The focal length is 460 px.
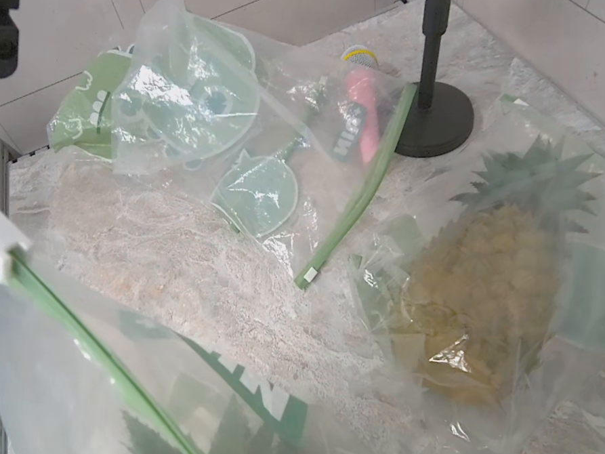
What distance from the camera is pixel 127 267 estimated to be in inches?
20.80

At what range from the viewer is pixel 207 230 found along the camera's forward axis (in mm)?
549

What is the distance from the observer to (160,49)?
1.739 ft

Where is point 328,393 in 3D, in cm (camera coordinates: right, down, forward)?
(2.3, 14.5, 41.3)

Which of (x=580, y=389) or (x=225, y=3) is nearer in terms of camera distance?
(x=580, y=389)

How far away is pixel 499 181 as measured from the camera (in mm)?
425

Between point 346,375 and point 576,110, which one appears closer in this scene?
point 346,375

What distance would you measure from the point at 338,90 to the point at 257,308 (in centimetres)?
28.2

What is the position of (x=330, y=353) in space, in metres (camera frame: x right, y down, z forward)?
(0.025, 0.116, 0.436)

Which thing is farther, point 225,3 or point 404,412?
point 225,3

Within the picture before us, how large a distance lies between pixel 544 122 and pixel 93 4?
2.013 ft

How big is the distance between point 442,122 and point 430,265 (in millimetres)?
274

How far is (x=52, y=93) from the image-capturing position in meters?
0.72

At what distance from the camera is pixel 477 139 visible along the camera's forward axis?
53.8 centimetres

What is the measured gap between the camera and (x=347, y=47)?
73.8cm

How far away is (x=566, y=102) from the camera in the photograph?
594 mm

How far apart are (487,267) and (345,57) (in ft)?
1.48

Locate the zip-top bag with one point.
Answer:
(68, 368)
